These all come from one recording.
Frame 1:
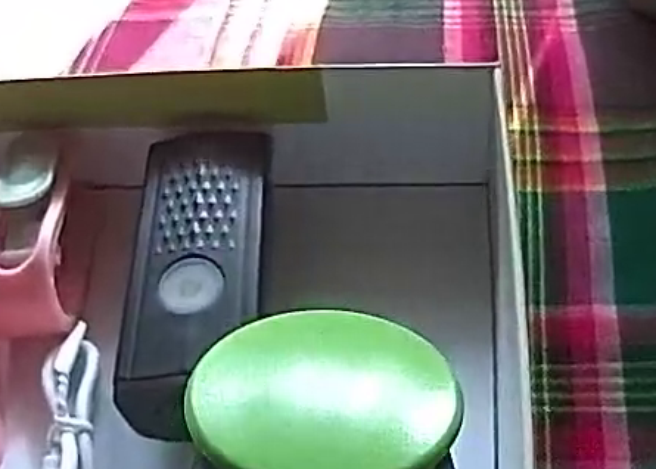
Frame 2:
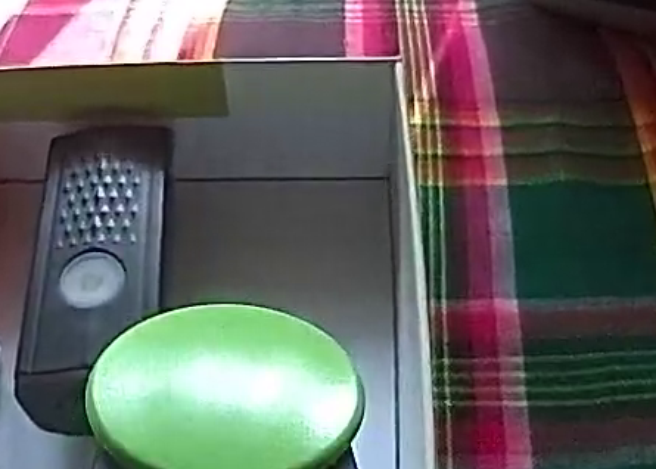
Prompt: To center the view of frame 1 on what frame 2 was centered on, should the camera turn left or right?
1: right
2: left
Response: 1

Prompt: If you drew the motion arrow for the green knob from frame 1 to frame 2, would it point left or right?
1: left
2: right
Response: 1

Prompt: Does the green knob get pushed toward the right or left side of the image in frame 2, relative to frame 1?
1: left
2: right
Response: 1

